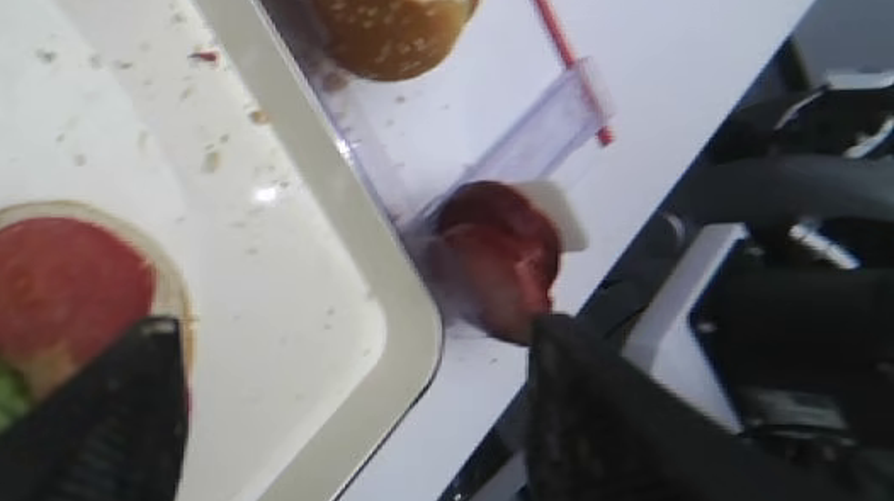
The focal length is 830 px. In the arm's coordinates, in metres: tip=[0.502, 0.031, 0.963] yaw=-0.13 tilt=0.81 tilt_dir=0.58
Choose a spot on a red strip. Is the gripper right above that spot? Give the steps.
Red strip: at (566, 55)
Spot straight below the gripper: (15, 328)
Error right in the picture: about 0.291 m
Error up in the picture: about 0.134 m
Picture right, in the arm's axes = (cos(yaw), sin(yaw)) = (cos(-0.13), sin(-0.13)) = (0.992, -0.130)
Picture up, in the arm's axes = (-sin(yaw), cos(yaw)) = (0.130, 0.992)
Move = error right * picture right + error up * picture up = 0.291 * (0.992, -0.130) + 0.134 * (0.130, 0.992) = (0.306, 0.095) m
Goal = tip + move = (0.502, 0.031) + (0.306, 0.095) = (0.808, 0.126) m
Distance to move = sqrt(0.306^2 + 0.095^2) = 0.320 m
Lined up (within 0.02 m)? 0.320 >= 0.02, so no
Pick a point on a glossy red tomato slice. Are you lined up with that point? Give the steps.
Glossy red tomato slice: at (53, 287)
Spot straight below the gripper: (15, 328)
Error right in the picture: about 0.009 m
Error up in the picture: about 0.012 m
Picture right, in the arm's axes = (cos(yaw), sin(yaw)) = (cos(-0.13), sin(-0.13)) = (0.992, -0.130)
Picture up, in the arm's axes = (-sin(yaw), cos(yaw)) = (0.130, 0.992)
Move = error right * picture right + error up * picture up = 0.009 * (0.992, -0.130) + 0.012 * (0.130, 0.992) = (0.010, 0.011) m
Goal = tip + move = (0.502, 0.031) + (0.010, 0.011) = (0.512, 0.042) m
Distance to move = sqrt(0.010^2 + 0.011^2) = 0.015 m
Lined up (within 0.02 m)? 0.015 < 0.02, so yes
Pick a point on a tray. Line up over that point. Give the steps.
Tray: at (22, 68)
Spot straight below the gripper: (15, 328)
Error right in the picture: about 0.005 m
Error up in the picture: about 0.082 m
Picture right, in the arm's axes = (cos(yaw), sin(yaw)) = (cos(-0.13), sin(-0.13)) = (0.992, -0.130)
Picture up, in the arm's axes = (-sin(yaw), cos(yaw)) = (0.130, 0.992)
Move = error right * picture right + error up * picture up = 0.005 * (0.992, -0.130) + 0.082 * (0.130, 0.992) = (0.016, 0.081) m
Goal = tip + move = (0.502, 0.031) + (0.016, 0.081) = (0.518, 0.112) m
Distance to move = sqrt(0.016^2 + 0.081^2) = 0.083 m
Lined up to begin with (within 0.02 m)? 0.083 >= 0.02, so no
